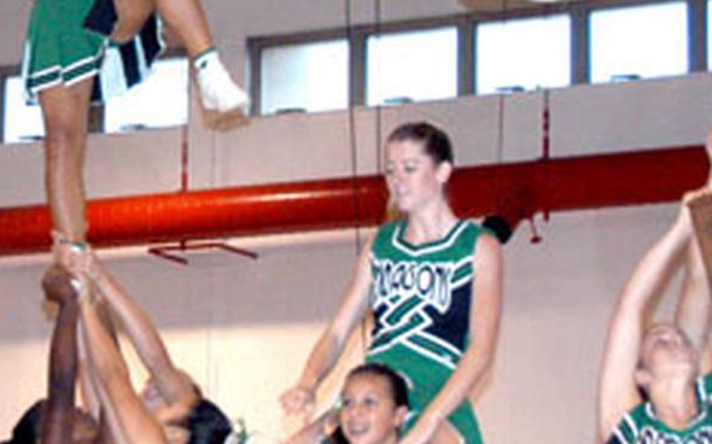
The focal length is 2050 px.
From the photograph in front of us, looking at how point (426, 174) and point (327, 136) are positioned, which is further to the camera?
point (327, 136)

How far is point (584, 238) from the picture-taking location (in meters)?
13.7

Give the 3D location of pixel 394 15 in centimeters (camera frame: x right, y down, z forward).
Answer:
(27, -147, 1454)

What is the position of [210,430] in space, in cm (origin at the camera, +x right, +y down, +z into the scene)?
(-47, 67, 665)

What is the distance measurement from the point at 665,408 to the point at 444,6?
8.85m

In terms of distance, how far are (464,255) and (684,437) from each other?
103 cm

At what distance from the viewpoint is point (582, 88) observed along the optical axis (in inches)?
543

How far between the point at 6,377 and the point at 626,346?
1016 centimetres

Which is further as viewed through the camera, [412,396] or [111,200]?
[111,200]

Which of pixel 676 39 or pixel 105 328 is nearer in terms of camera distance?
pixel 105 328

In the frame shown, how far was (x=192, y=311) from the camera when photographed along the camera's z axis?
14965mm

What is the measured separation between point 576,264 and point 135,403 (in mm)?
7650

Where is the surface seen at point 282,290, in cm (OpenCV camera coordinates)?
(-52, 49, 1470)

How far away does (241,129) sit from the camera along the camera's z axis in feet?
49.3

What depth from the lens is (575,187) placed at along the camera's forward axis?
1306 centimetres

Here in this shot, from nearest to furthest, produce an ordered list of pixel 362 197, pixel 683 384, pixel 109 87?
pixel 683 384
pixel 109 87
pixel 362 197

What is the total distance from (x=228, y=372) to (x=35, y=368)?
159 centimetres

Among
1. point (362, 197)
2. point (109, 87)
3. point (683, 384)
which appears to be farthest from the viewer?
point (362, 197)

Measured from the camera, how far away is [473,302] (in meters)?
6.35

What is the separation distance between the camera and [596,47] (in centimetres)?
1388

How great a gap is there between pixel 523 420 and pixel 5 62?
5147 mm

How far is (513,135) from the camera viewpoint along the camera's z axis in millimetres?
14035

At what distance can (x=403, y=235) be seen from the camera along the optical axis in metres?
6.52
